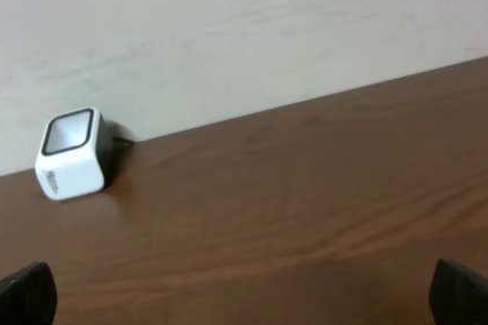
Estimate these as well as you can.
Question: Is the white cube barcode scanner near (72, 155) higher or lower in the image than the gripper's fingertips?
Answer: Higher.

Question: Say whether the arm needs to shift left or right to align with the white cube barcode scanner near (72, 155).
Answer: left

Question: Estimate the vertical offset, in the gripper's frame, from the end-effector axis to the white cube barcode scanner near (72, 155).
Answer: Down by 12.2 centimetres.

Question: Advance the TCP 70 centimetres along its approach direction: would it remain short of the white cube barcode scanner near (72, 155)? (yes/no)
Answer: No.

